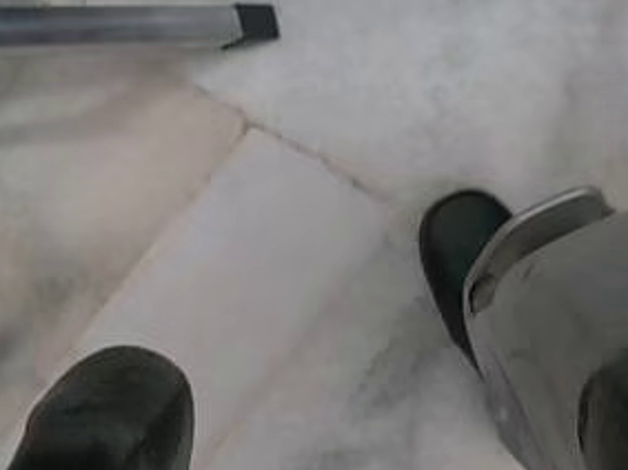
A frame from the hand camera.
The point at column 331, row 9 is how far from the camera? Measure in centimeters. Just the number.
58
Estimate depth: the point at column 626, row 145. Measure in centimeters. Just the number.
58
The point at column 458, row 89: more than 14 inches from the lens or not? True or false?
True
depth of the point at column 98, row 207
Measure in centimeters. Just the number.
60
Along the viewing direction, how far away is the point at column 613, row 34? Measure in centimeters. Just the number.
58
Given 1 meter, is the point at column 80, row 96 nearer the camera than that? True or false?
True
